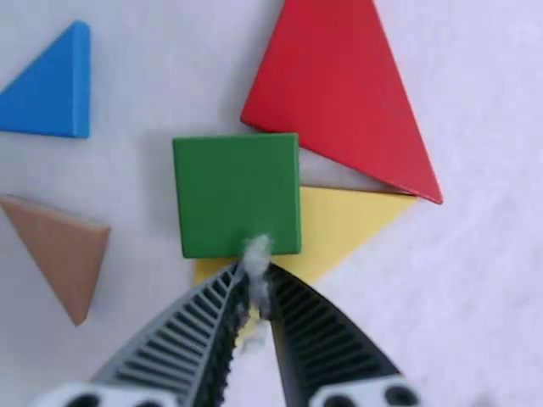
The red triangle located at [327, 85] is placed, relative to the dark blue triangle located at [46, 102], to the right in this shot.
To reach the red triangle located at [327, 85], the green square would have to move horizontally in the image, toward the right.
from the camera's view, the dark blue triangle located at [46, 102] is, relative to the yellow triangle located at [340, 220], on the left.
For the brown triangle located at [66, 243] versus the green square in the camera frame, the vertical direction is down.
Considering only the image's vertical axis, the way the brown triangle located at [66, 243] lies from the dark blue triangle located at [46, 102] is down.
